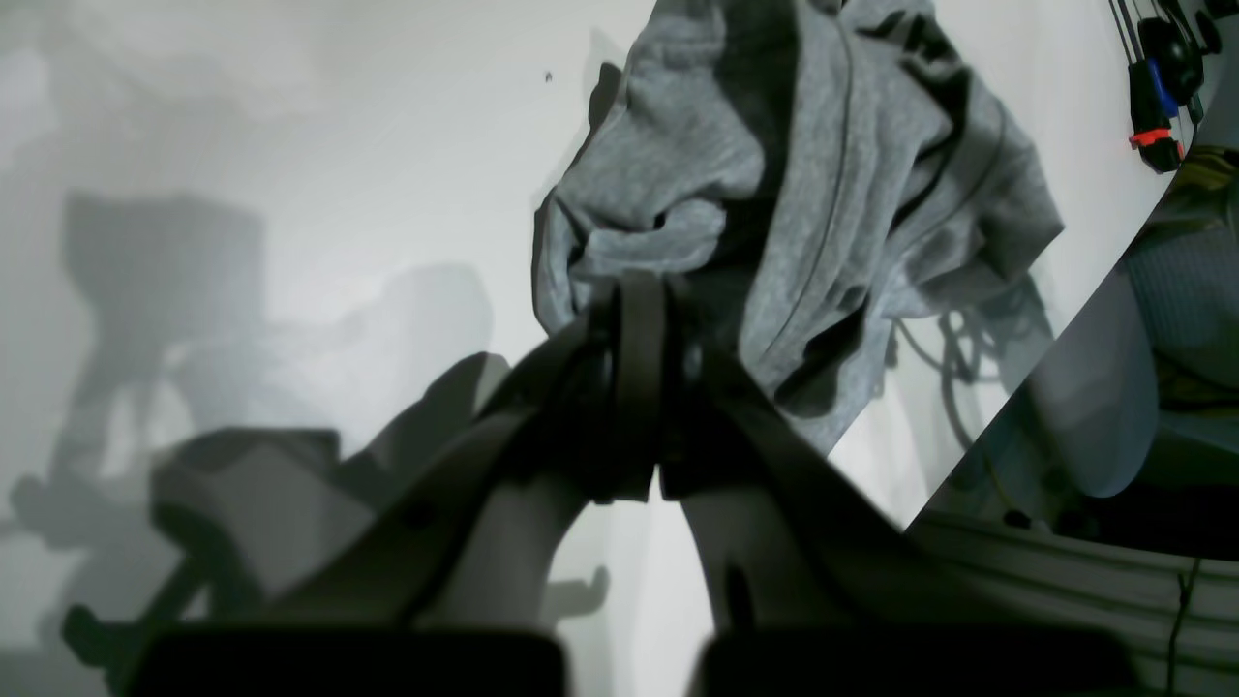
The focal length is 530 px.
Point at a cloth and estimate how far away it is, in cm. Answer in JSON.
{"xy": [806, 170], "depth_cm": 21.8}
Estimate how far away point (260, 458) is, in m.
0.17
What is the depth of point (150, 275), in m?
0.16
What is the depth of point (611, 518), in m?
0.23
